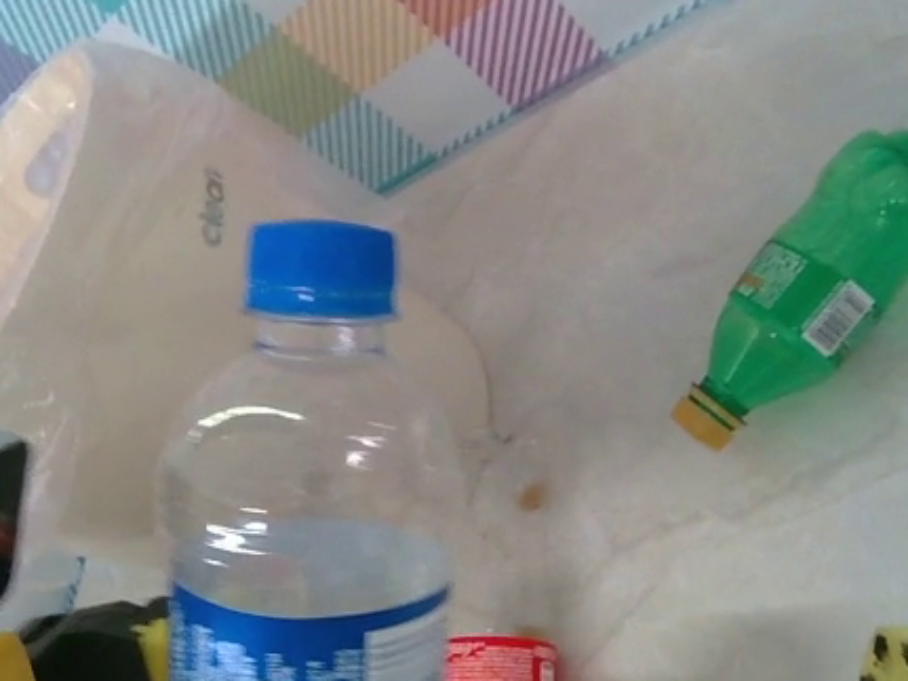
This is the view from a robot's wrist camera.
> If the image were wrongly displayed as its mirror image, which way would one look from the green bottle at [883, 209] to find the blue cap at [310, 268], left or right?
Right
> Which way would a fan aimed from the green bottle at [883, 209] at the blue cap at [310, 268] push the air, left or right as seen by the camera?
Left
> Pulled directly away from the camera, would the blue-capped bottle at [310, 485] lead the way ahead of the green bottle at [883, 209]?
No
